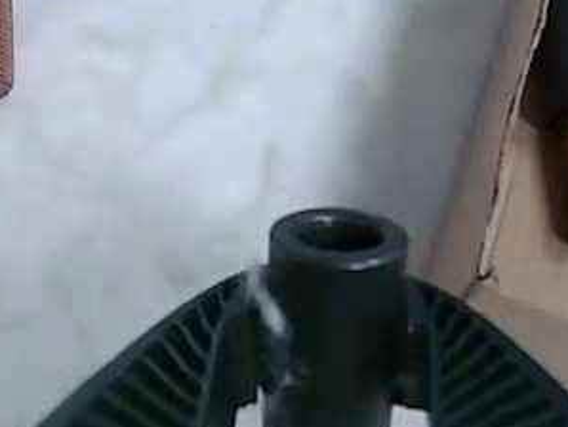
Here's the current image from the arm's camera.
Operator: Which one is farther, camera-wise: the spot at 513,397 or the spot at 319,105? Format: JSON
Robot: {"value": "spot at 319,105"}
Operator: What is the Euclidean distance between the black sleeve at 332,376 and the spot at 513,397? In centimeters, please. Round it. Format: JSON
Robot: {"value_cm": 3}
Operator: Between the spot at 288,138 and the black sleeve at 332,376, what's closest to the camera? Format: JSON
Robot: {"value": "black sleeve at 332,376"}
Operator: Guess how far the spot at 2,178 is from the lens. In centimeters, please. Round it. Format: JSON
Robot: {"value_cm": 20}
Operator: What is the distance between the camera and the spot at 275,351? In centimeters, please. Round it. Format: JSON
Robot: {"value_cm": 12}
Operator: how far apart the spot at 288,138 and the spot at 2,178
In centimeters, please. Round it. Format: JSON
Robot: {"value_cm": 7}
Operator: the depth at the spot at 300,136? In centimeters, please. Round it. Format: JSON
Robot: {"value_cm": 21}
Operator: The spot at 115,90 — depth? In centimeters, please. Round it. Format: JSON
Robot: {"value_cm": 21}
